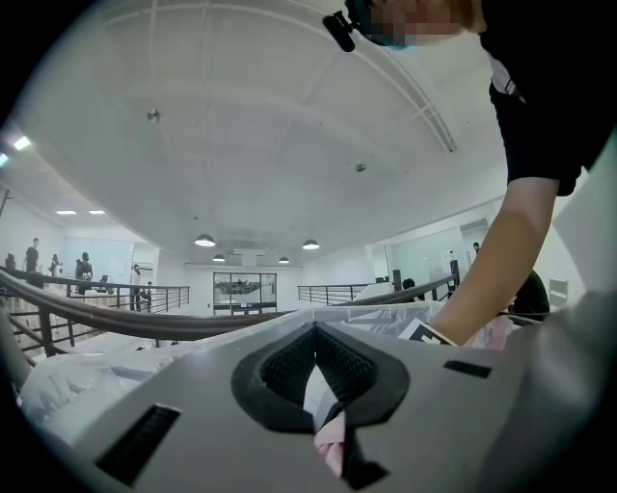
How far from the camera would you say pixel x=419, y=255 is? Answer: around 14 ft
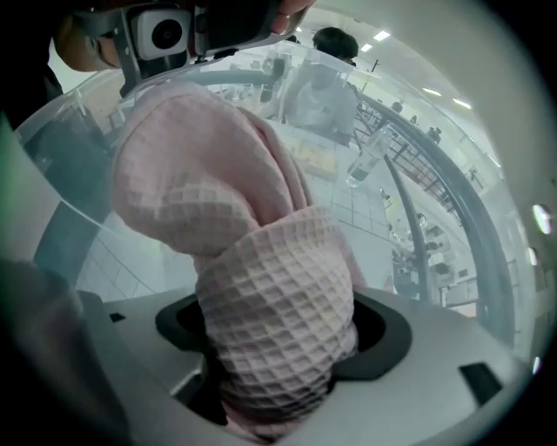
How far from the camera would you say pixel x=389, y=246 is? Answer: around 1 ft
